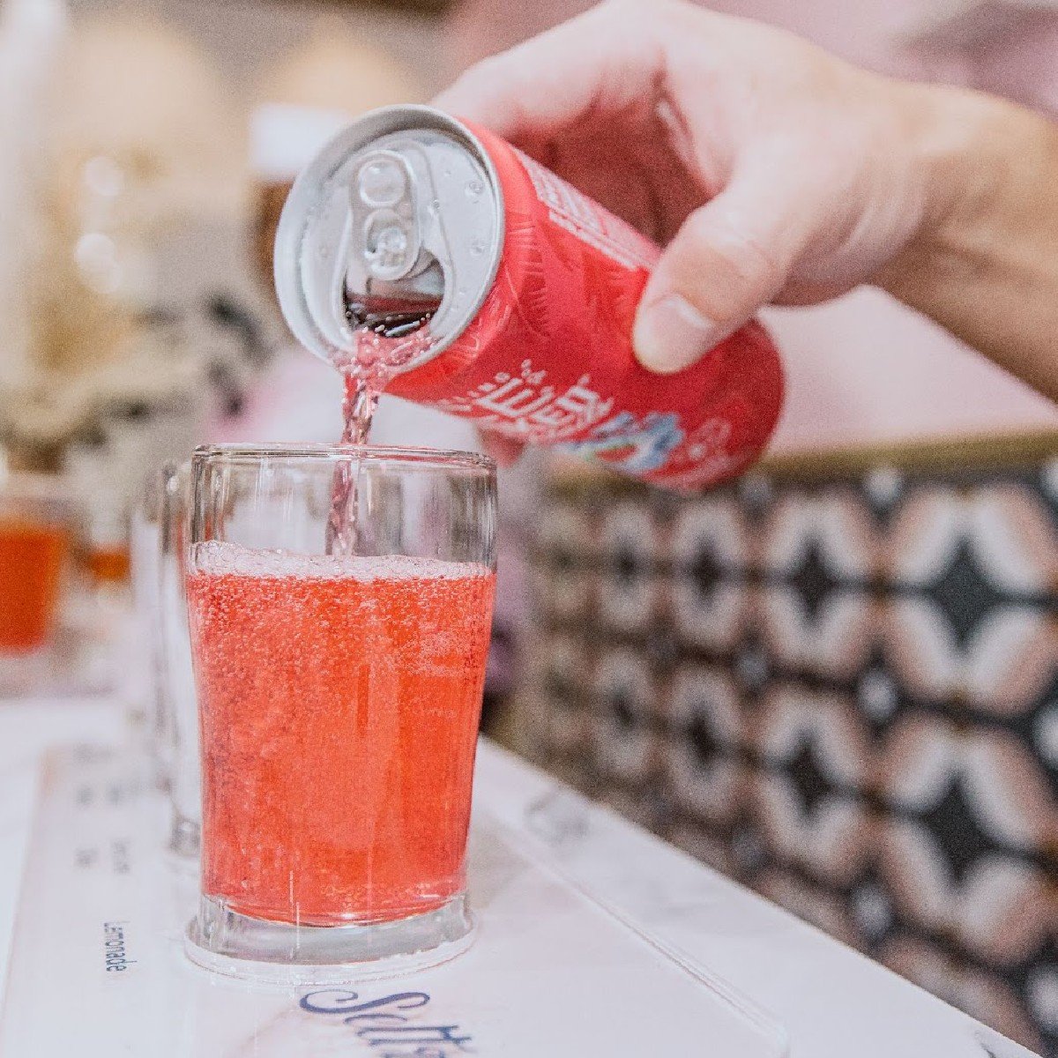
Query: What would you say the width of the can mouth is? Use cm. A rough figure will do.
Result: Maybe 6 centimeters.
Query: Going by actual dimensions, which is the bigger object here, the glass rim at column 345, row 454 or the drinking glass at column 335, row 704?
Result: The bigger one is the drinking glass.
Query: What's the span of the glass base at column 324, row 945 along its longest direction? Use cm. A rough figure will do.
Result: close to 5 centimeters
